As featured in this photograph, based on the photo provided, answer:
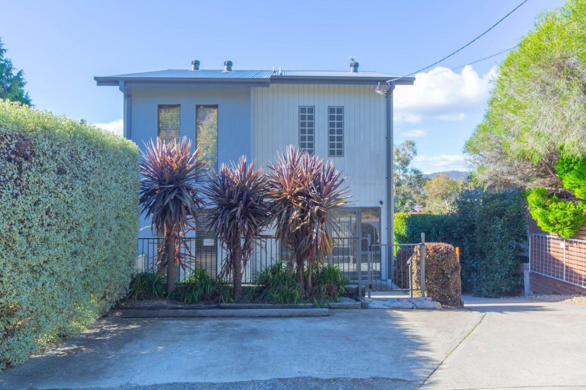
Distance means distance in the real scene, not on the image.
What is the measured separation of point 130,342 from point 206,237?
5.55 metres

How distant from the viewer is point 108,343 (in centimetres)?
576

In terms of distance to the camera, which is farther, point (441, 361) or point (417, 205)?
point (417, 205)

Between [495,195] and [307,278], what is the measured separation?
7838 mm

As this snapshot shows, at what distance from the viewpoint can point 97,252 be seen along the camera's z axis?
19.9 ft

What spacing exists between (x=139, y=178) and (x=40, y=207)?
3103mm

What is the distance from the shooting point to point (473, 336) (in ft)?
20.1

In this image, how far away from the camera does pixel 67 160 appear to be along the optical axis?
5.25 m

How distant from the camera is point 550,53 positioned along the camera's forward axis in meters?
8.95

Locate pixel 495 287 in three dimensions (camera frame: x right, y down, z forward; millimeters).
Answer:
(6106, 2807, 12508)

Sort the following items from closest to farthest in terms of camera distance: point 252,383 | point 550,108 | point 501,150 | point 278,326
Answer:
point 252,383 < point 278,326 < point 550,108 < point 501,150

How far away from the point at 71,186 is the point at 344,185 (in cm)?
816

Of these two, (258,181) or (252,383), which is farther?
(258,181)

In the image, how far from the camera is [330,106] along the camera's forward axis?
12.3 metres

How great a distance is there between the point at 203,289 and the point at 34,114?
442cm

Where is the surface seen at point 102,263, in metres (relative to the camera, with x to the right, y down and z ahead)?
(-2.90, 1.05, 6.30)

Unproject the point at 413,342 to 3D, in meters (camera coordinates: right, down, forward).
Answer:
(1.70, 2.09, 5.84)

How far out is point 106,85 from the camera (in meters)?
11.4

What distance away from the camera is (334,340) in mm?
5875

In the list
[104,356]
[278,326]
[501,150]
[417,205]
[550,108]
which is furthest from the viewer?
[417,205]

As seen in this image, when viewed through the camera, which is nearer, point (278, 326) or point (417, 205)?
point (278, 326)

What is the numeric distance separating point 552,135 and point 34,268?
956 centimetres

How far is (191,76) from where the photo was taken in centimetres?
1160
